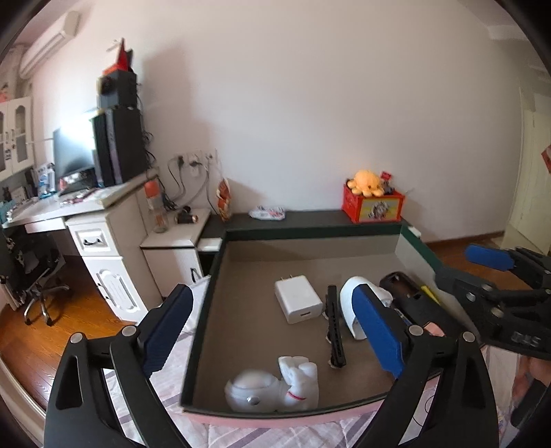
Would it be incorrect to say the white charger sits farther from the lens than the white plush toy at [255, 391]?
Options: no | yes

no

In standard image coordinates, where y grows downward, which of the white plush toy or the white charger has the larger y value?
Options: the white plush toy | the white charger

the white plush toy

